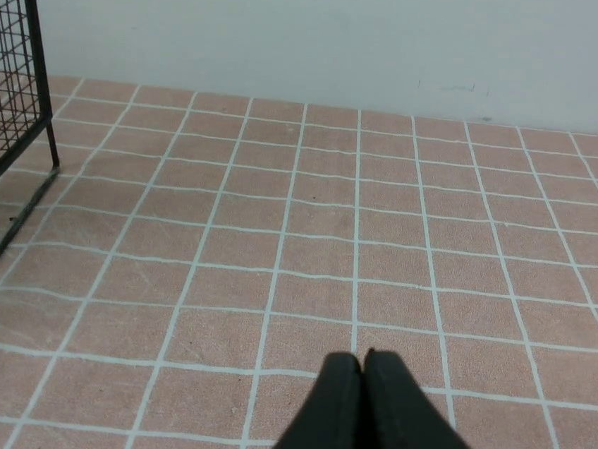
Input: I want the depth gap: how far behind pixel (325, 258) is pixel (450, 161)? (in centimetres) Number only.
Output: 12.1
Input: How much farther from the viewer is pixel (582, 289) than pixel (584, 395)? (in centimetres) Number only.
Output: 7.5
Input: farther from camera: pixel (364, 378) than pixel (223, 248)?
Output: No.
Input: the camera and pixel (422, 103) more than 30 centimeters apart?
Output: Yes.
